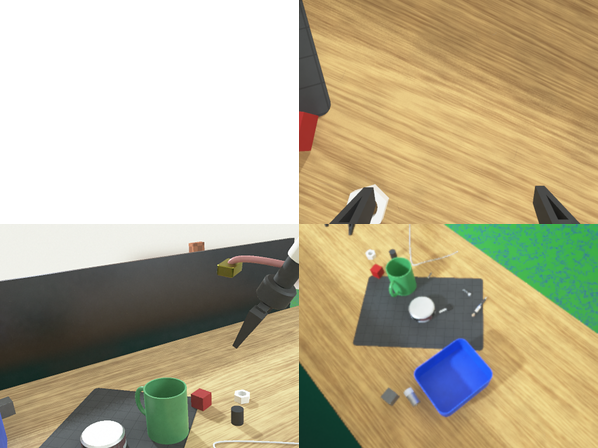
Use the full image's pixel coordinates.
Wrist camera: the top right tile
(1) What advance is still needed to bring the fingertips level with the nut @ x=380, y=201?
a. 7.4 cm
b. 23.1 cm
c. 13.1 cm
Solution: a
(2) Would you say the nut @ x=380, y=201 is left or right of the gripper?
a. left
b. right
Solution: a
